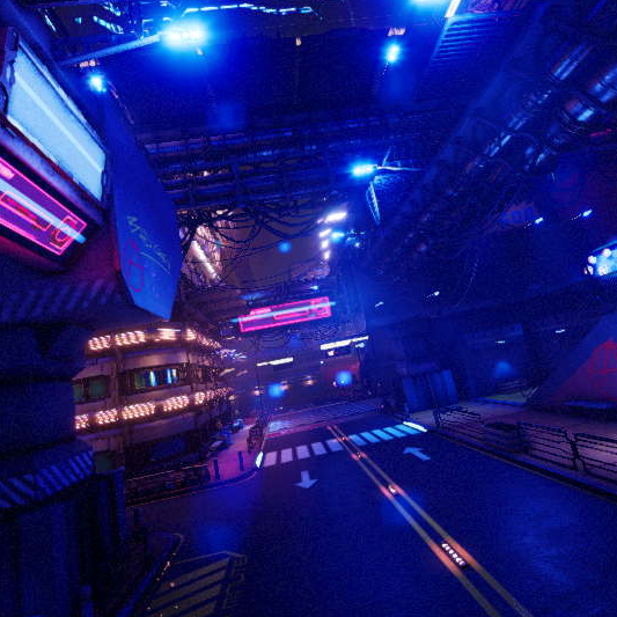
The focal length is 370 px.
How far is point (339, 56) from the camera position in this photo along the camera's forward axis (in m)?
17.6

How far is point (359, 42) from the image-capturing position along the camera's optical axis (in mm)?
17022

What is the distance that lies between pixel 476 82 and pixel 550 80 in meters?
2.21

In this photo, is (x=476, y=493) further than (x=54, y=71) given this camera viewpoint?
Yes

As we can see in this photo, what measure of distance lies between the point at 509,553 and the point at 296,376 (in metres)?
64.1

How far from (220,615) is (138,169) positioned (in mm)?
12930

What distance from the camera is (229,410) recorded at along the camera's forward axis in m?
42.3

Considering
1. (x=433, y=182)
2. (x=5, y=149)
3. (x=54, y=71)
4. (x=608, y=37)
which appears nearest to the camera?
(x=5, y=149)

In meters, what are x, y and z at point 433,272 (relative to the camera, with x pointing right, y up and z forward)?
(11.10, 3.22, 32.78)

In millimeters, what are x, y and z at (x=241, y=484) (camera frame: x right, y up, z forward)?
(-3407, -8914, 18966)

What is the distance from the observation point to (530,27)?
368 inches

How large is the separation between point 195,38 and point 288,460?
2066 centimetres

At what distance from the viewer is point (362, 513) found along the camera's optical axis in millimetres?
12400

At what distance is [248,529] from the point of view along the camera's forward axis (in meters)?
12.9

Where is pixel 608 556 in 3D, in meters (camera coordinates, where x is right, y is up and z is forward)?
(6.24, -5.15, 7.76)

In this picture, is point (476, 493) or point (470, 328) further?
point (470, 328)

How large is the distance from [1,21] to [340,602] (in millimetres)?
13574

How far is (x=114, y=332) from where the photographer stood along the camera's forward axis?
79.2 ft

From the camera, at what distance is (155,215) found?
13805 millimetres

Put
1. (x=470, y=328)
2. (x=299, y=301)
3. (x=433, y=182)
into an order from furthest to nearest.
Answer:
1. (x=299, y=301)
2. (x=470, y=328)
3. (x=433, y=182)

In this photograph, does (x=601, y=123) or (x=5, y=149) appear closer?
(x=5, y=149)

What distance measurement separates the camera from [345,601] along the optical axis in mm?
7998

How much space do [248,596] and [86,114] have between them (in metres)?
12.7
